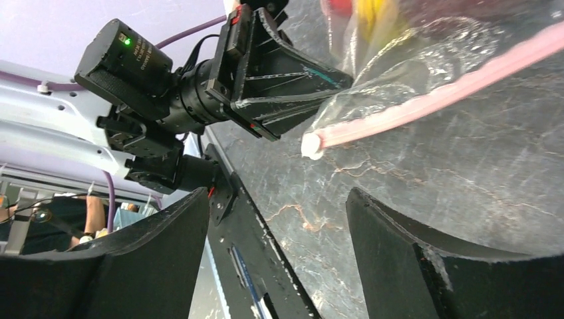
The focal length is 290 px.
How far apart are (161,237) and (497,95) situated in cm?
20.7

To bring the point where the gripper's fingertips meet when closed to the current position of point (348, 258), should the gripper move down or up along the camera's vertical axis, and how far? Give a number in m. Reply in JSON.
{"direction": "down", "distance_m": 0.065}

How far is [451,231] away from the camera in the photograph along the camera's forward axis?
0.180 metres

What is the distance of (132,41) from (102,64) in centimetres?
3.0

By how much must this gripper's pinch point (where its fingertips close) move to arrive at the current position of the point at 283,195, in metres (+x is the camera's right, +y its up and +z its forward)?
(0.005, -0.025, 0.190)

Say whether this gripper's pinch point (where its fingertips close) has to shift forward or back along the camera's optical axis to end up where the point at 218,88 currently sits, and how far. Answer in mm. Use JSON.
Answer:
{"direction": "forward", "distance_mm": 57}

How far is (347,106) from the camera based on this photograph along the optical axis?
7.27 inches

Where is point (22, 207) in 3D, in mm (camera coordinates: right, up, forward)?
(-618, -113, 682)

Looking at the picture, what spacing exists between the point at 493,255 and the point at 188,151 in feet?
2.256

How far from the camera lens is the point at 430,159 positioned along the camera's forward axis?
0.204m

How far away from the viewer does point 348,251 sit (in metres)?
0.242

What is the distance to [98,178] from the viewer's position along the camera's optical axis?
0.715 meters

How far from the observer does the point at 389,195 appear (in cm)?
22.4

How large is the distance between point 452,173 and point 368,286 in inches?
4.60

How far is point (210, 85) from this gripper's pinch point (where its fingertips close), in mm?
101

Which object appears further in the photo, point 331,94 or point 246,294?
point 246,294

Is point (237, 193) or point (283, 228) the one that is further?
point (237, 193)

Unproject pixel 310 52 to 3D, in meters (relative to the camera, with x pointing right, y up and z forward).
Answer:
(0.040, 0.143, 0.381)

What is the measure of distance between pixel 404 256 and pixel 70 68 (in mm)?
758

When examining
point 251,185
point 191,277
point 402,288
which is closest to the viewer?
point 402,288

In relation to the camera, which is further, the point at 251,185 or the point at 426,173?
the point at 251,185

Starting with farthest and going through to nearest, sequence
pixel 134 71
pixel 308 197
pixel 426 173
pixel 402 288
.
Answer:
pixel 308 197 > pixel 134 71 > pixel 426 173 > pixel 402 288

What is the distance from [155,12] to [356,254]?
2.276 feet

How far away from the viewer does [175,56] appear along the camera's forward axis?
0.682m

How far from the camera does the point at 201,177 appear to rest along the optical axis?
19.00 inches

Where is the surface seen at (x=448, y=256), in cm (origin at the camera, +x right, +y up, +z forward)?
(3.7, -2.1, 6.2)

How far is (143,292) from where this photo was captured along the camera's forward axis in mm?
78
